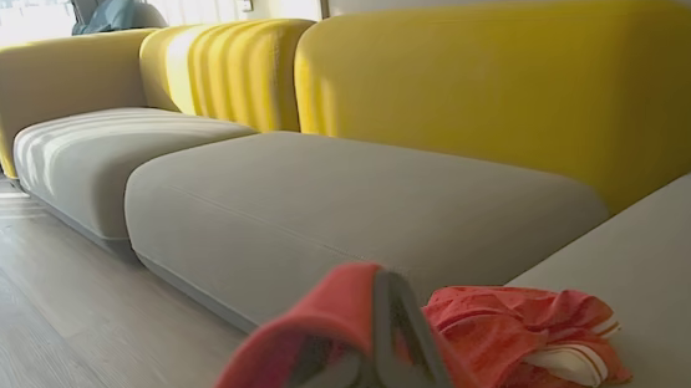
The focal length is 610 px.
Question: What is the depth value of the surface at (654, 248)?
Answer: about 81 centimetres

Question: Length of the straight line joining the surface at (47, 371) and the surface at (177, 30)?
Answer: about 177 centimetres

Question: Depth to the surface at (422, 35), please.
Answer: about 157 centimetres

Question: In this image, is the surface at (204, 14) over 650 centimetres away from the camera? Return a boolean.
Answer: false

